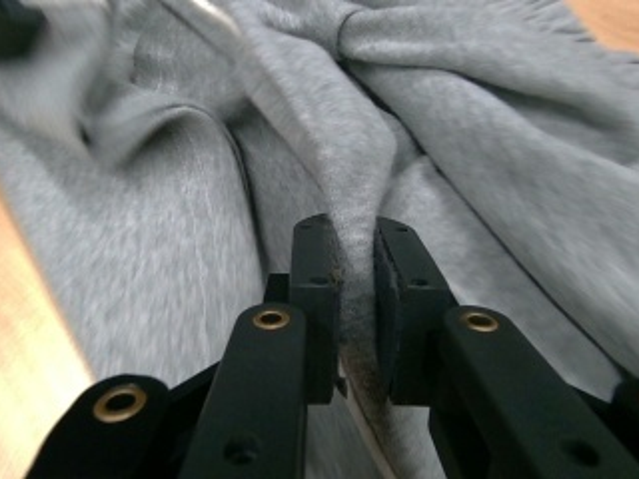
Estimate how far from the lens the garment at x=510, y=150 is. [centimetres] 13.3 centimetres.
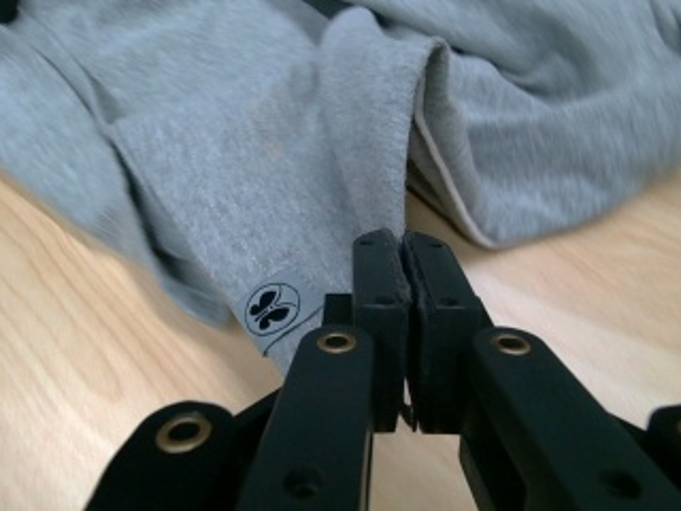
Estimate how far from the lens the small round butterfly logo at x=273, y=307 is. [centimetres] 13.5 centimetres.
